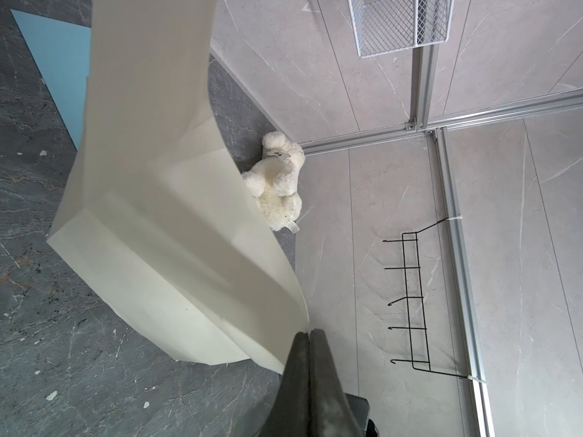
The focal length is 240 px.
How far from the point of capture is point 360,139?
808 millimetres

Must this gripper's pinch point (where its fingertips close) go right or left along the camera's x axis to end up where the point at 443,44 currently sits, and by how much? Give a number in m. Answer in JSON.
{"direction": "right", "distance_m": 0.316}

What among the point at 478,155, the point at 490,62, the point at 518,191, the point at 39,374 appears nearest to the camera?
the point at 39,374

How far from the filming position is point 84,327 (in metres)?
0.286

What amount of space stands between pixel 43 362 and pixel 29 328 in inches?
1.36

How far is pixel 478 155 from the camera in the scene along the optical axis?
2.195ft

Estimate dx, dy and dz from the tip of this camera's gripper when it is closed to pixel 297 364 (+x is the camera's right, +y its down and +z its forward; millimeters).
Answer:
(-4, -4, -17)

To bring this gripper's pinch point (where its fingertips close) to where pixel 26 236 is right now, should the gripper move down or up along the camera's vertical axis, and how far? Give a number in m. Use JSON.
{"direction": "up", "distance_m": 0.031}

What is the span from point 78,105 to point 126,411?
1.110 ft

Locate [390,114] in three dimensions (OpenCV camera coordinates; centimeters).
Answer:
(30.2, -29.5, 70.8)

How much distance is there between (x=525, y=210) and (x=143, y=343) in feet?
2.856

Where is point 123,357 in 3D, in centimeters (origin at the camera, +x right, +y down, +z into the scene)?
(-20.0, 15.6, 32.0)

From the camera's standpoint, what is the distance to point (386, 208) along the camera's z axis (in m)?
0.757

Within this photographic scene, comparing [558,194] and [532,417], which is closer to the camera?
[532,417]

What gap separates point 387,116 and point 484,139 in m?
0.291

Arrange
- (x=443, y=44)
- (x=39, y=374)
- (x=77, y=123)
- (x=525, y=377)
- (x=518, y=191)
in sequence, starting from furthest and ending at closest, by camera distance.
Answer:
(x=518, y=191) > (x=525, y=377) > (x=443, y=44) > (x=77, y=123) > (x=39, y=374)

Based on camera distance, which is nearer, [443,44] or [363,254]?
[443,44]

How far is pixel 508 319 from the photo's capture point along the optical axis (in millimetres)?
577

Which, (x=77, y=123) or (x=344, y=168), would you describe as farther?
(x=344, y=168)

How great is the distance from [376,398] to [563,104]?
2.963 feet

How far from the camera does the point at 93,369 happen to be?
292 millimetres

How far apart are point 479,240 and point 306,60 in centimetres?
62.5

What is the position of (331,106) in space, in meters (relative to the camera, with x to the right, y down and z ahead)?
(0.116, -0.302, 0.684)

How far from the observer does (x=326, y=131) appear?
0.806m

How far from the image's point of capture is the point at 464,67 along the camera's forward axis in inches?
20.70

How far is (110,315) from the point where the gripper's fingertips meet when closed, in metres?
0.309

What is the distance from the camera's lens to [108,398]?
11.94 inches
